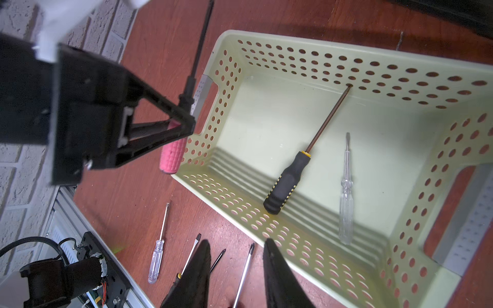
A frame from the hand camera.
Relative to my fingers, the black-and-yellow screwdriver seen at (x=282, y=186) is on my right.
The forward distance from the fingertips along the gripper's axis to the black-and-yellow screwdriver seen at (x=282, y=186) is 0.129 meters.
